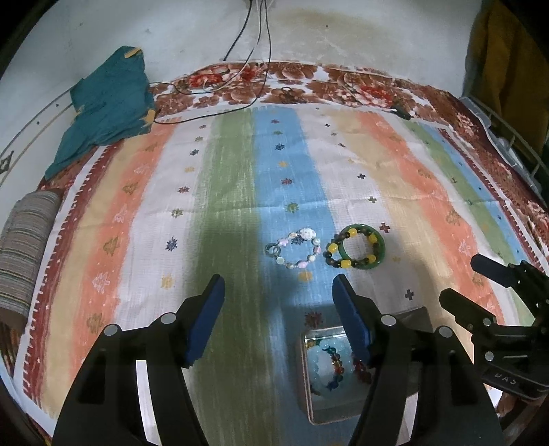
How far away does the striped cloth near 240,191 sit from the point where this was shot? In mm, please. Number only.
350
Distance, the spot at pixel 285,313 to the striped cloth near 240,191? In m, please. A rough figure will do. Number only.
0.21
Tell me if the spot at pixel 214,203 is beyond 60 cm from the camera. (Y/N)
N
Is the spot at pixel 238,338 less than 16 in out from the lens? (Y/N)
Y
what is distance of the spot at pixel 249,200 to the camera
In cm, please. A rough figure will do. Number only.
34
